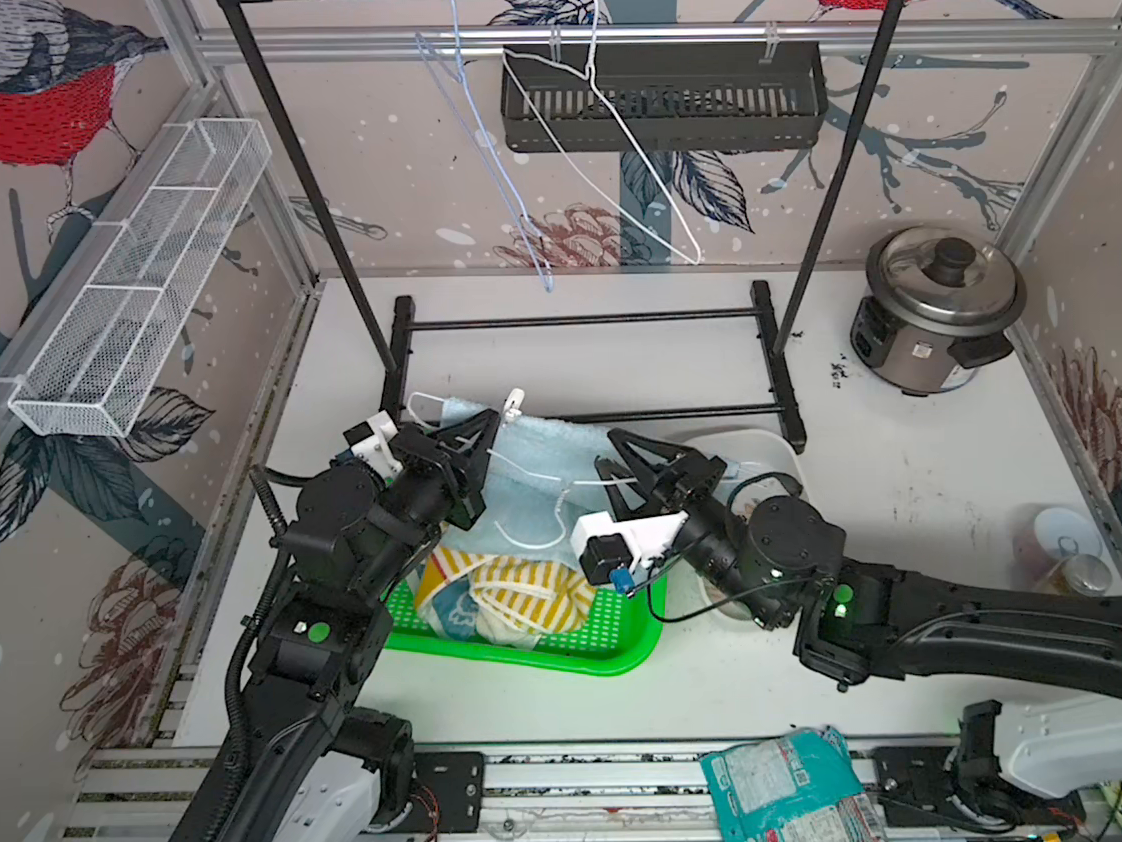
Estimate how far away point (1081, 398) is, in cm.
106.3
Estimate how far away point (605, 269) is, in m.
1.278
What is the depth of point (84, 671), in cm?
77.1
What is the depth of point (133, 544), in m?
0.854
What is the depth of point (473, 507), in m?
0.674
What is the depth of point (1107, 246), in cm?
99.1
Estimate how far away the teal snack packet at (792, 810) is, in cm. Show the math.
Edge pixels: (722, 835), (862, 784)
Actual span ≈ 14.8 cm
Apparent span = √((862 - 722)² + (835 - 784)²) = 149 px
Focal length ≈ 730 px
Distance = focal length · actual span / apparent span = 730 · 14.8 / 149 = 72.5 cm
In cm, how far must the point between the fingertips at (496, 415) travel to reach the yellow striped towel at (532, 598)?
23.6
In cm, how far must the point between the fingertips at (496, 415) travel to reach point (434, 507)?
12.1
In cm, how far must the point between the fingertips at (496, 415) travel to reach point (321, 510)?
21.9
